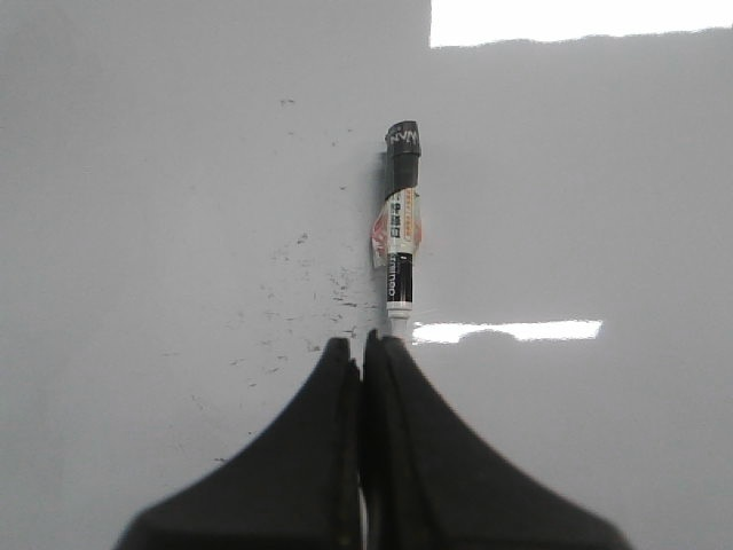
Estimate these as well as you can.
Q: Measure how far the board at (138,172) and the point at (514,47) are from each other. Tell me briefly.
A: The distance is about 256 millimetres.
Q: Given the board at (138,172) and the point at (394,387), return the one farther from the camera. Tell me briefly.
A: the board at (138,172)
Q: What is the distance between the camera and the marker at (402,228)? Tell me briefly.
A: About 324 millimetres.
Q: how far is it the point at (305,225) to the marker at (402,228)
Tell me briefly.
A: About 65 millimetres.
Q: How far away does the point at (305,225) sit from the point where this was shot? Tell me briefly.
A: It's 351 millimetres away.
Q: Please determine how far apart the point at (394,387) and the point at (67,284) are. Tell me briefly.
A: 310 millimetres
